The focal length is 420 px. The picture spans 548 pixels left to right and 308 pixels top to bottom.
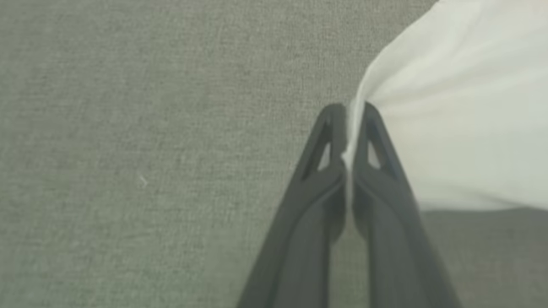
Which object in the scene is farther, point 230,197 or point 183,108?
point 183,108

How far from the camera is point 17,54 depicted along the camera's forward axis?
0.774 feet

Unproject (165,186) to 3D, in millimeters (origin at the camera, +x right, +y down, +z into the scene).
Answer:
(-44, 13, 189)

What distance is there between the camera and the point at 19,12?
0.835ft

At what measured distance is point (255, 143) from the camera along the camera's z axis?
19.4 centimetres

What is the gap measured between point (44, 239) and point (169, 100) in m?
0.073

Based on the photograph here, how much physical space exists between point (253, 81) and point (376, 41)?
0.229ft

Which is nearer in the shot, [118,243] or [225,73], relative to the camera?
[118,243]

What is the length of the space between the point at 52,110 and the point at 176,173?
7.1 centimetres

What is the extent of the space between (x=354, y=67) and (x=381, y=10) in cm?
4.9

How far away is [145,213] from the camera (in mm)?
184

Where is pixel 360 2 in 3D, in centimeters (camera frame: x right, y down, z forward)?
(5.0, -9.0, 23.5)

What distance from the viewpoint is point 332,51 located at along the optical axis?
217mm

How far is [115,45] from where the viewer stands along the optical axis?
0.232m

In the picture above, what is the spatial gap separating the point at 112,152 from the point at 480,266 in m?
0.162

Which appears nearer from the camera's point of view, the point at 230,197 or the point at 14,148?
the point at 230,197

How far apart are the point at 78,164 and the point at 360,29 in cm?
15.0

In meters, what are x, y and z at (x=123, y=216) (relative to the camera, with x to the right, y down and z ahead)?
(-0.058, 0.024, 0.185)

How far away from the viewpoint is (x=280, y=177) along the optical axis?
0.606 ft

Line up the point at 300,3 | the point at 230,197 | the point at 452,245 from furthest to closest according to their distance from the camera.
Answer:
the point at 300,3, the point at 230,197, the point at 452,245

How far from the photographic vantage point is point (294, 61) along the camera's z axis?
8.48 inches

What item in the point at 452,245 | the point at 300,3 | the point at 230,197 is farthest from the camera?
the point at 300,3

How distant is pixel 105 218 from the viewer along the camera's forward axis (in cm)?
18.5
